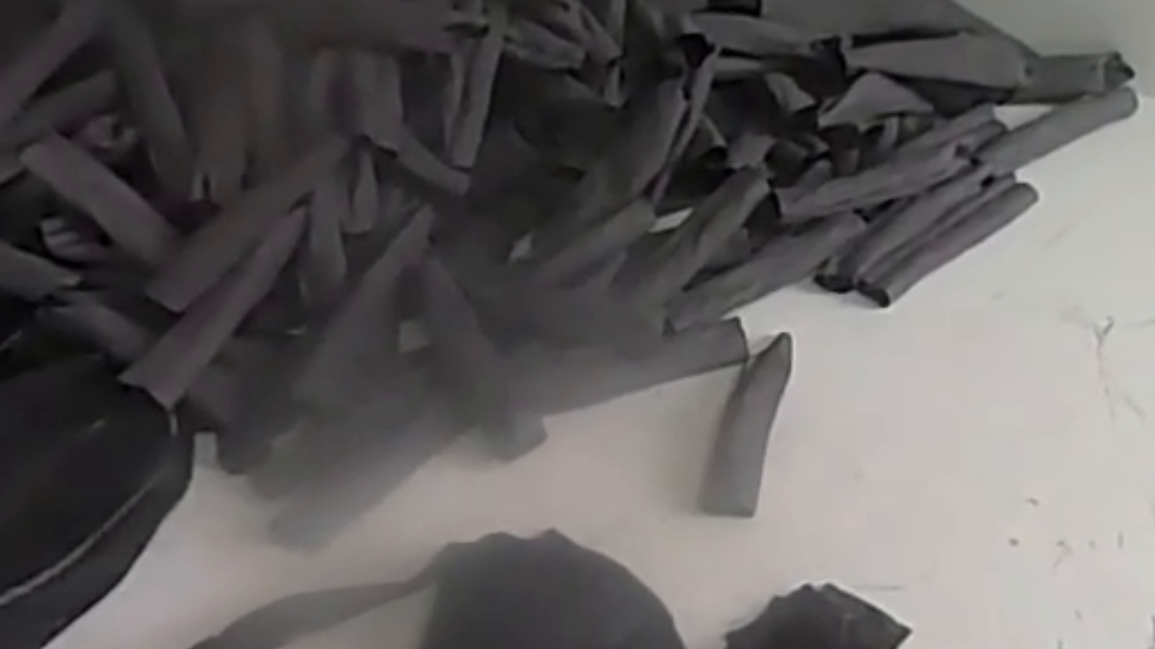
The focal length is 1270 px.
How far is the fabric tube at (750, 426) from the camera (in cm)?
78.1
